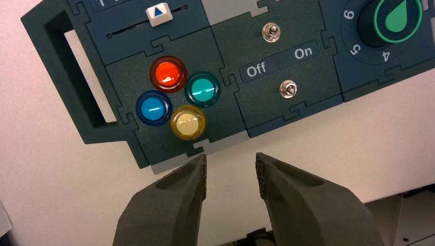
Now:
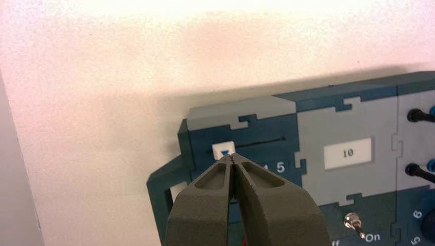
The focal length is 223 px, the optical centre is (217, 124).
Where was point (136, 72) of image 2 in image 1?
out of view
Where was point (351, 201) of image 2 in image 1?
[264, 8]
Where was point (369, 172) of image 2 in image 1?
out of view
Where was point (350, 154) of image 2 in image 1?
out of view
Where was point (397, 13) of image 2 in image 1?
out of view
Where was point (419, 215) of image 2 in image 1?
[352, 15]
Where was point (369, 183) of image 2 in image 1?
out of view
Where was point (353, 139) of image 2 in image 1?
out of view
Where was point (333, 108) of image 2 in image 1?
out of view
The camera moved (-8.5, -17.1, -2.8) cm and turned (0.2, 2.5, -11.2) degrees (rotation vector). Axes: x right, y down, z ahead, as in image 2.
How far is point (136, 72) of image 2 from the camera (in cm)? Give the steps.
Match in image 1: out of view, so can't triangulate
Depth: about 26.6 cm
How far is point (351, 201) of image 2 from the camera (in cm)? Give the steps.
Match in image 1: (264, 8)
Lens distortion: small
Corrected for the turn = (264, 8) rotated by (-0.2, -2.5, 11.2) degrees = (275, 20)
Parallax in y = 20 - 201 = -181 px
Pixels from centre = 20 - 124 = -104 px
Depth = (focal length * move down - pixels from centre * move ahead) / parallax = (223 * (-17.1) - (-104) * (-2.8)) / (-181) = (-3813.3 - 291.2) / (-181) = -4104.5 / (-181) = 22.7 cm
